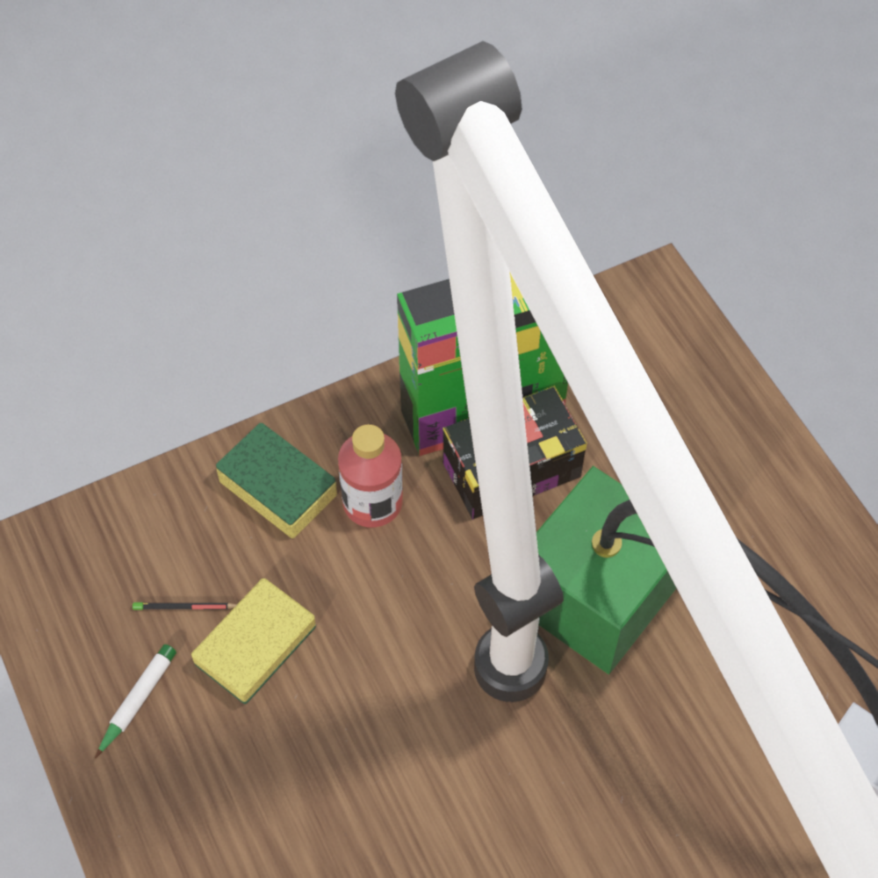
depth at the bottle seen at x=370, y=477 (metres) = 1.47
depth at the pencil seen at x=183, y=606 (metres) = 1.49
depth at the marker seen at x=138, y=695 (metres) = 1.43
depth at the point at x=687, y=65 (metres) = 2.92
